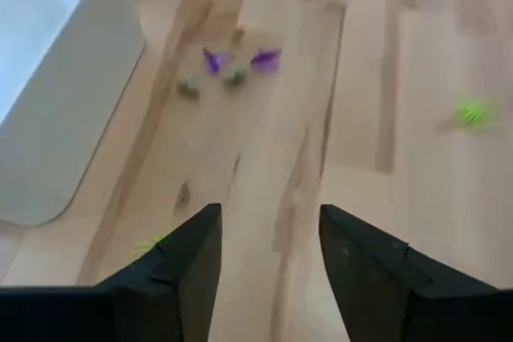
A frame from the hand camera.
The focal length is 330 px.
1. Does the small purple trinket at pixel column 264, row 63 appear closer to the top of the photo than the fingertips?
yes
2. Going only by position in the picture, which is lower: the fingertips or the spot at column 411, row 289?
the spot at column 411, row 289
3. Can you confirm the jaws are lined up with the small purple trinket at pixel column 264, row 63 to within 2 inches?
yes
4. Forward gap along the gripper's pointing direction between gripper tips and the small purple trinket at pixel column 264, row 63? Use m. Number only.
0.171
